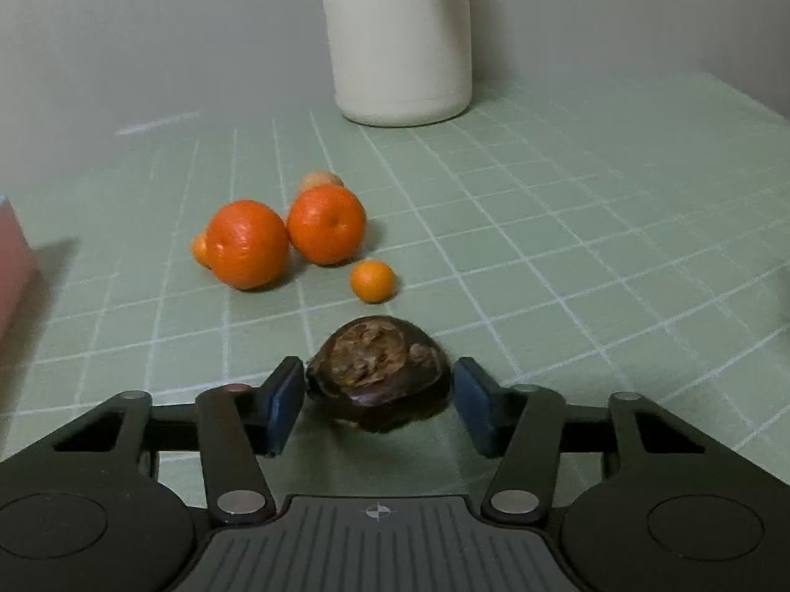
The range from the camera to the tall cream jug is 33 cm.
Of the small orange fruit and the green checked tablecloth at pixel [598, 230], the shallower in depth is the small orange fruit.
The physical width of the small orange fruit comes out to 2 cm.
